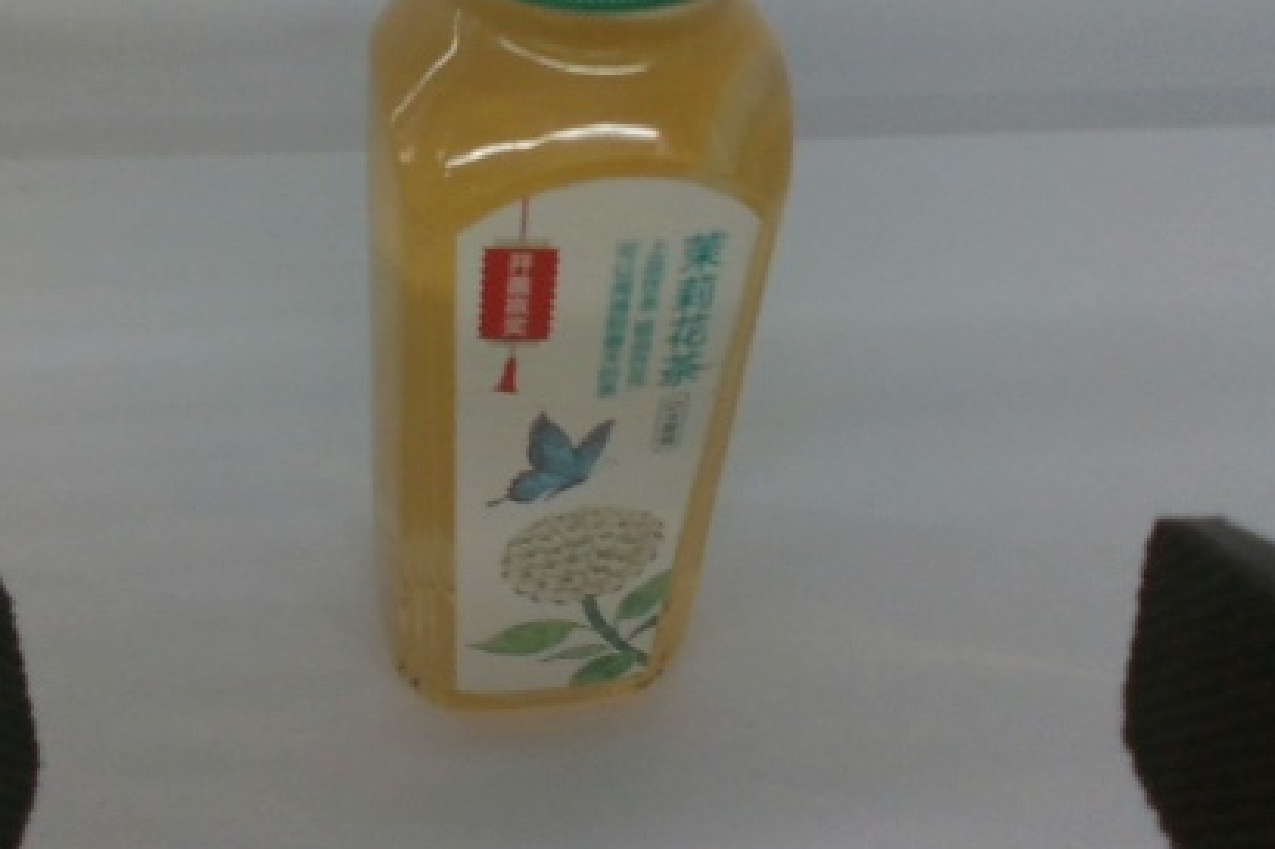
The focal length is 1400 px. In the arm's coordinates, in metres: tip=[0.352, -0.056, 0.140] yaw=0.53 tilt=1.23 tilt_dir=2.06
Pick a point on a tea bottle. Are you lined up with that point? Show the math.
Tea bottle: pixel (589, 265)
Going straight down, the gripper lands: below the image
Error right in the image ≈ 0.008 m
Error up in the image ≈ 0.083 m
Image right, in the arm's axes = (cos(yaw), sin(yaw)) = (cos(0.53), sin(0.53)) = (0.863, 0.506)
Image up, in the arm's axes = (-sin(yaw), cos(yaw)) = (-0.506, 0.863)
Move = error right * image right + error up * image up = 0.008 * (0.863, 0.506) + 0.083 * (-0.506, 0.863) = (-0.035, 0.076) m
New position = tip + move = (0.352, -0.056) + (-0.035, 0.076) = (0.317, 0.020) m
Length of the move = sqrt((-0.035)^2 + 0.076^2) = 0.084 m
Lined up (within 0.02 m)? 0.084 >= 0.02, so no
